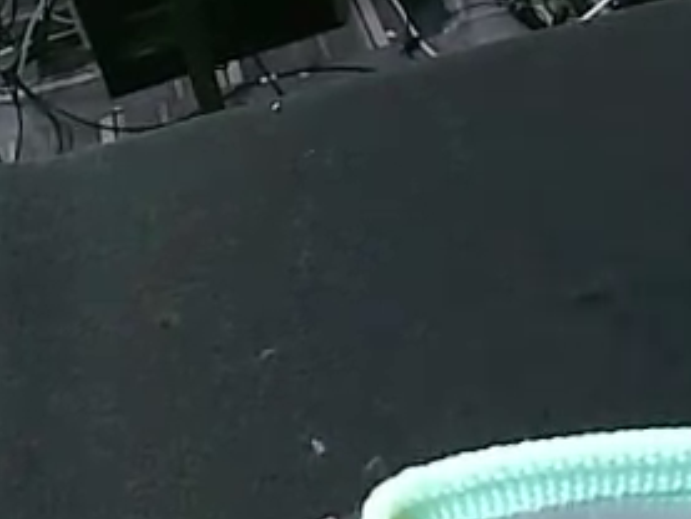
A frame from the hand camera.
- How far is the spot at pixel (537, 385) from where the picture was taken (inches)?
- 12.4 inches
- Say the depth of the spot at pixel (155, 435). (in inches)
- 12.6 inches
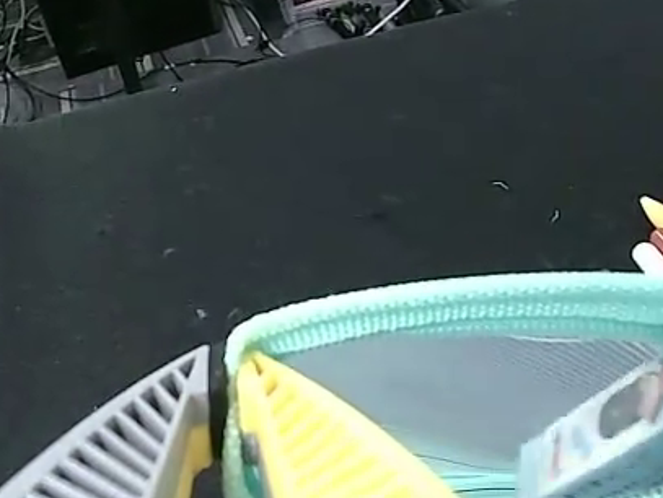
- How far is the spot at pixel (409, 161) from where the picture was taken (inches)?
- 14.4 inches
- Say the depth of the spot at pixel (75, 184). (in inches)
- 14.3 inches
